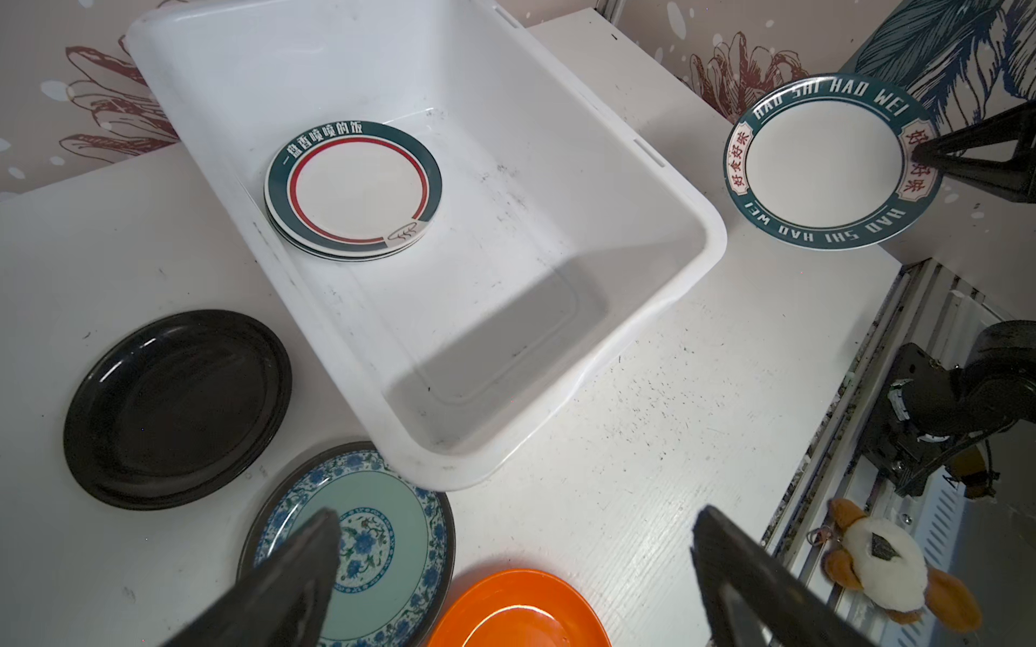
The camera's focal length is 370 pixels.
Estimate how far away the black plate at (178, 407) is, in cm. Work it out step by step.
True size ≈ 14.6 cm
Opposite edges: (129, 336), (225, 483)
Apparent size = √((225 - 129)² + (483 - 336)²) = 176 px
Distance from the camera = focal length × true size / apparent size = 370 × 14.6 / 176 = 30.7 cm
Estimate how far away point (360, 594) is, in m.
0.273
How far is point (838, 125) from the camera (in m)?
0.373
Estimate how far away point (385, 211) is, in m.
0.408
